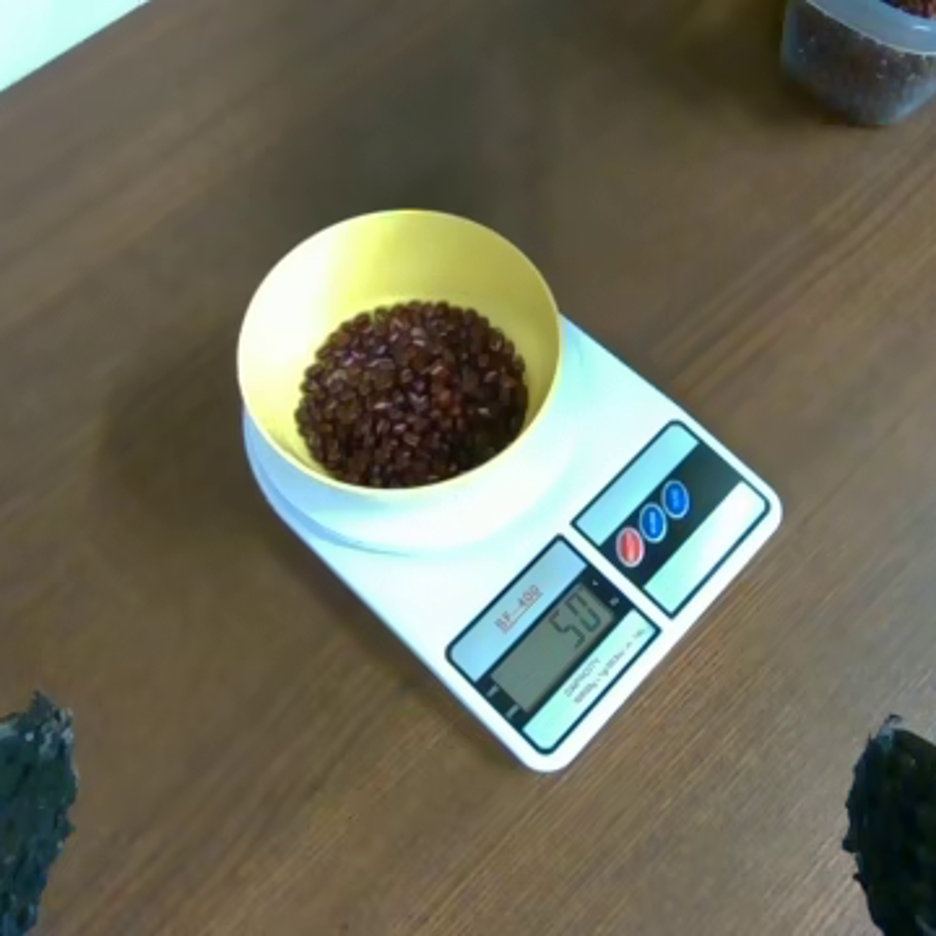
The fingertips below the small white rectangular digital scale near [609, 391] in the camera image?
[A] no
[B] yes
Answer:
[B] yes
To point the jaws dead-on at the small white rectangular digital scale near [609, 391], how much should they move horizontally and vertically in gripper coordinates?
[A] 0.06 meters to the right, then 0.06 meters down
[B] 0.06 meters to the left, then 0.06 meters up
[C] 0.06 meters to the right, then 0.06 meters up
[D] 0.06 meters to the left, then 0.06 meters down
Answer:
[A] 0.06 meters to the right, then 0.06 meters down
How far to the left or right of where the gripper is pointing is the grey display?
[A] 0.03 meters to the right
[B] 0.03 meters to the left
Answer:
[A] 0.03 meters to the right
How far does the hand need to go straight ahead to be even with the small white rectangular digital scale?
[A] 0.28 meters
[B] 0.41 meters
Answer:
[A] 0.28 meters
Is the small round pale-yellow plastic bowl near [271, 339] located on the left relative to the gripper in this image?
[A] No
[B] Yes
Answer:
[B] Yes
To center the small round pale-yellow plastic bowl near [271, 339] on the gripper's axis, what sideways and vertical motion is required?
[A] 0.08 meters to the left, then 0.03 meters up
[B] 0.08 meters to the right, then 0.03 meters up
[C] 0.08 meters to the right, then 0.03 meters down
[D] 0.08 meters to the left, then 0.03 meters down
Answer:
[D] 0.08 meters to the left, then 0.03 meters down
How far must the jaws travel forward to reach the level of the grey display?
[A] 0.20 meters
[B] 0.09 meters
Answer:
[A] 0.20 meters
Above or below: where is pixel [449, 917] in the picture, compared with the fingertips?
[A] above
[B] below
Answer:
[B] below
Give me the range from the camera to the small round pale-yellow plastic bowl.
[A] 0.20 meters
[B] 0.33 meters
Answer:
[B] 0.33 meters
